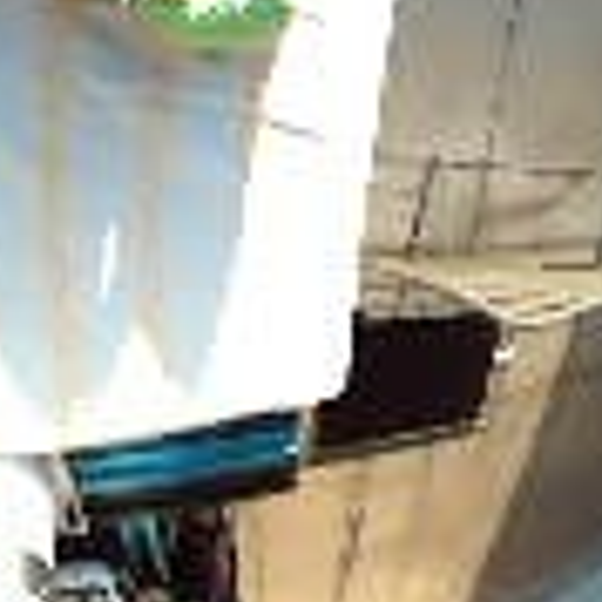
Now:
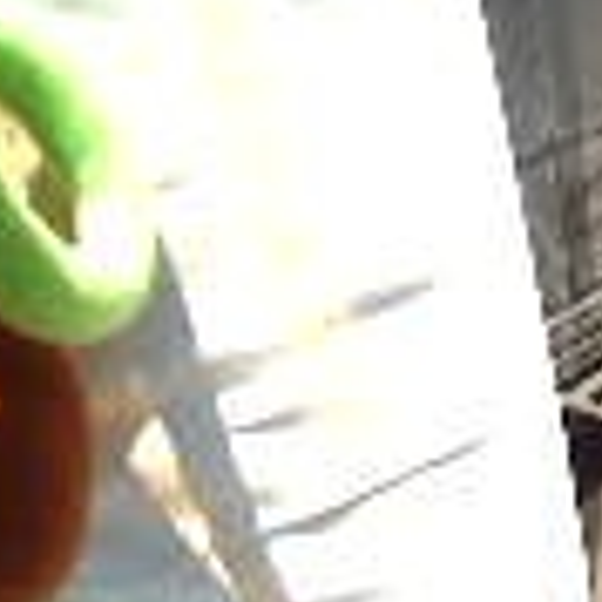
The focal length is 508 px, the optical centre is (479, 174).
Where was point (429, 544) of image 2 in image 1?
[256, 187]
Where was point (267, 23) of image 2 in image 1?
out of view
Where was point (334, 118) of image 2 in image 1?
out of view
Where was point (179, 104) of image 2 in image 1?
out of view
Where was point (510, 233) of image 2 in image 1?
[378, 31]
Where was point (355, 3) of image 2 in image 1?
out of view
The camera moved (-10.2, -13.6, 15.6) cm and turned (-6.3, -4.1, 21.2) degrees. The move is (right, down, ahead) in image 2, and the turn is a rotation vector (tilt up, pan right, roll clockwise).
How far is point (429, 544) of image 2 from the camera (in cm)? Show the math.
In image 1: (256, 187)
Lens distortion: too large to triangulate
Depth: about 19.0 cm
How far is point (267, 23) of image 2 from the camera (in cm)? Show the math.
In image 1: out of view, so can't triangulate
Depth: about 13.5 cm
